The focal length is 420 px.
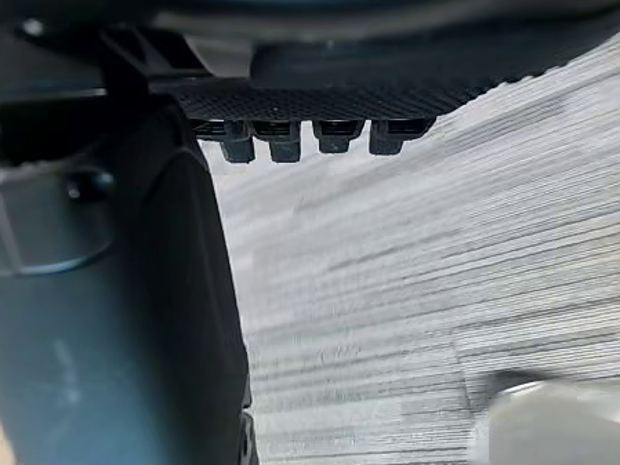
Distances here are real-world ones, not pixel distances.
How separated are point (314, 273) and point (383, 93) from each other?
0.656 m

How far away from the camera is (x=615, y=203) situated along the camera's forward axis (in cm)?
51.2

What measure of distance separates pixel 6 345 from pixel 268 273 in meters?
0.722

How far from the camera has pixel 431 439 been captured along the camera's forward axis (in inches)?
22.18

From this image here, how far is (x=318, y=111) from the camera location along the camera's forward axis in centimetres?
8.0

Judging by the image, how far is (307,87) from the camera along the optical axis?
6.5 cm

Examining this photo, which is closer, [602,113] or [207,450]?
[207,450]

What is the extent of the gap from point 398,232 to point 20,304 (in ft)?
2.064

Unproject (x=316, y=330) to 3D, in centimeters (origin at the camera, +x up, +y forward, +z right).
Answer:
(-16.3, 69.1, 1.1)

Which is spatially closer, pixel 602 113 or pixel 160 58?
pixel 160 58

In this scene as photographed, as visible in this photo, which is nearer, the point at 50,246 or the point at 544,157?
the point at 50,246

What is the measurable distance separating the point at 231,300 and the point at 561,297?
0.558 meters

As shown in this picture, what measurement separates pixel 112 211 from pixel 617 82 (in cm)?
67.7

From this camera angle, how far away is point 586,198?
53.0 cm

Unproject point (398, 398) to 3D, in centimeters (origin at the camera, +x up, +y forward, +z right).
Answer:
(-24.1, 60.0, 12.8)

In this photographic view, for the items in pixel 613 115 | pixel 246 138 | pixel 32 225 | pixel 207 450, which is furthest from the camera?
pixel 613 115

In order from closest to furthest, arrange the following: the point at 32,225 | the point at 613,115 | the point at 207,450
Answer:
the point at 32,225 < the point at 207,450 < the point at 613,115

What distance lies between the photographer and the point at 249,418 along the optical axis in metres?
0.088

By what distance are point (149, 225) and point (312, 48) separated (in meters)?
0.031

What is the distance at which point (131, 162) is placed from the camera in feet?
0.171

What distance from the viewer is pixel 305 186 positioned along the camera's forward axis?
0.769 meters

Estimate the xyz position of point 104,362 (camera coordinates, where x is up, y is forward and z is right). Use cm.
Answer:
(-1.7, 5.4, -2.7)

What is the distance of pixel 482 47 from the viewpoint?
0.181 feet
